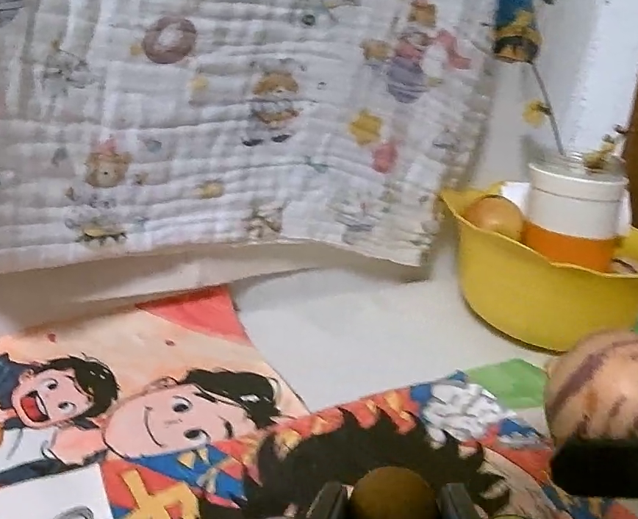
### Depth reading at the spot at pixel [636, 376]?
133 millimeters

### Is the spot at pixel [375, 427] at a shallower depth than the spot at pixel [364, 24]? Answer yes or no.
yes

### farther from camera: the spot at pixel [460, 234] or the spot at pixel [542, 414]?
the spot at pixel [460, 234]

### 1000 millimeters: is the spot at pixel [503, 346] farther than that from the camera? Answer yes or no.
no

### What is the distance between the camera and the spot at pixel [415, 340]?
433 millimeters

